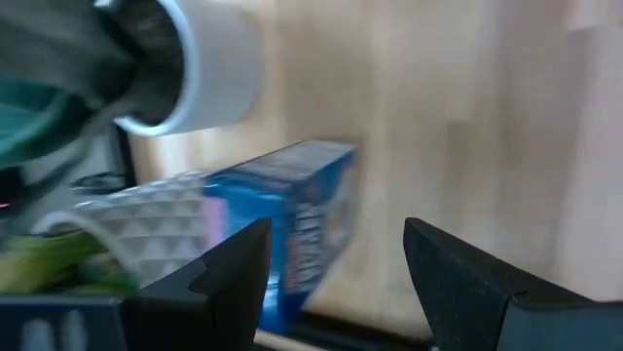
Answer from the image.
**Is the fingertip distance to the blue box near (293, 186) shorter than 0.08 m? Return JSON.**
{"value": true}

